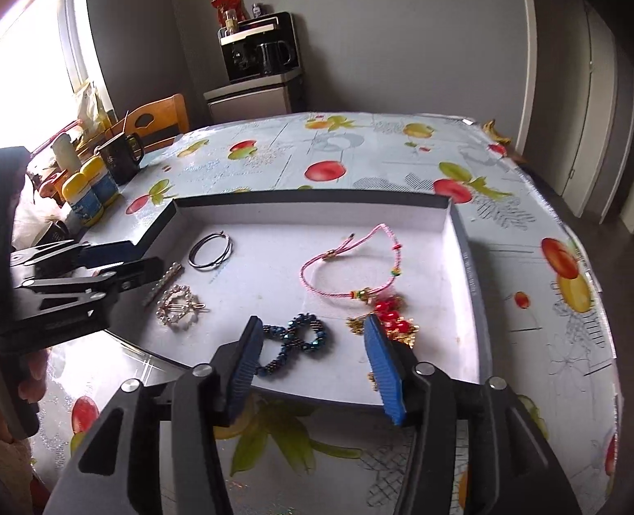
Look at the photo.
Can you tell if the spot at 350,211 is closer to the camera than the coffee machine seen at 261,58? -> yes
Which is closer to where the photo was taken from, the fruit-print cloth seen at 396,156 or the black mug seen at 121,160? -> the fruit-print cloth
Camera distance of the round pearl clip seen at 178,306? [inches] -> approx. 7.8 inches
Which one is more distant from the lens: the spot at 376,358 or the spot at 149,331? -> the spot at 149,331
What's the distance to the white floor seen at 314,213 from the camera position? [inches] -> approx. 9.4 inches
